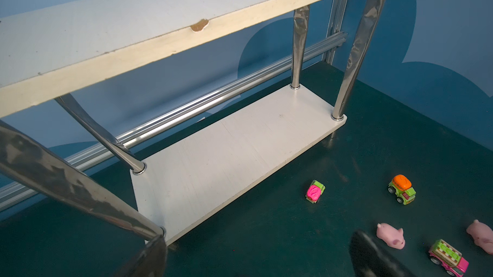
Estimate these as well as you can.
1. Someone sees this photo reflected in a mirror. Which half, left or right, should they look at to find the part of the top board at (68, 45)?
Right.
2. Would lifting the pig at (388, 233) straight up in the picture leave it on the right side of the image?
Yes.
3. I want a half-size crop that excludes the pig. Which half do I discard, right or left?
Right.
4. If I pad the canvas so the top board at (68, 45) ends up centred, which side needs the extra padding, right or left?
Left.
